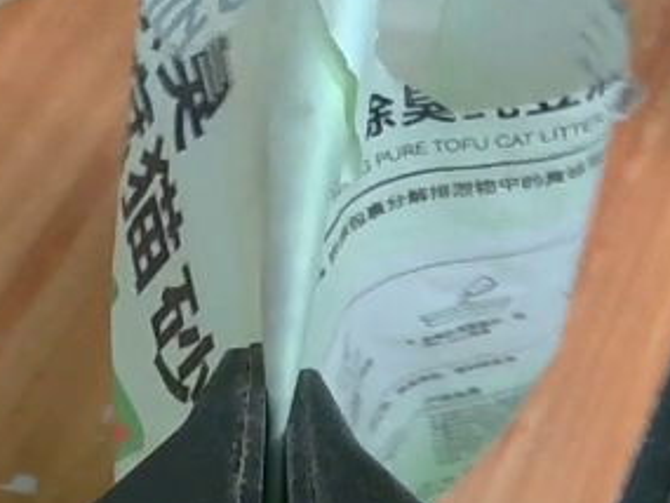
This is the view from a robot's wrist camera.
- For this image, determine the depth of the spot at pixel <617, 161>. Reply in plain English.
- Measured from the camera, the spot at pixel <617, 161> is 17.9 in away.
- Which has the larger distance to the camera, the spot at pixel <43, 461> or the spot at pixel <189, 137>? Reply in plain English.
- For the spot at pixel <43, 461> versus the spot at pixel <189, 137>, the deeper object is the spot at pixel <43, 461>.
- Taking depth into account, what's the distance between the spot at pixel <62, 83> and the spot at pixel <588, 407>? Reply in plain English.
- A string stretched from the spot at pixel <62, 83> to the spot at pixel <588, 407> would measure 10.6 in.
